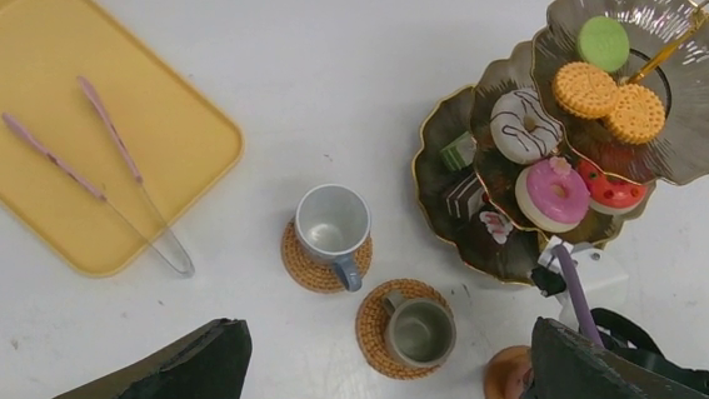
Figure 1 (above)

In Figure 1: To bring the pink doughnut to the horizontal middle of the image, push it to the left.
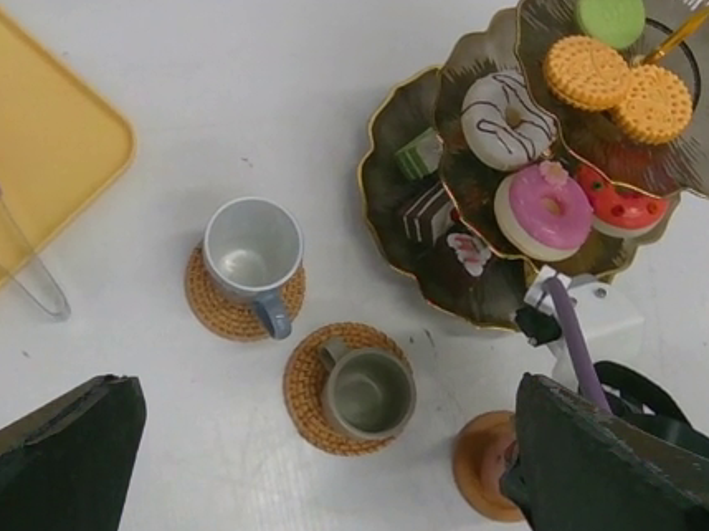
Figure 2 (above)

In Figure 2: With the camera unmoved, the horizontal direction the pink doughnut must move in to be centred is left.
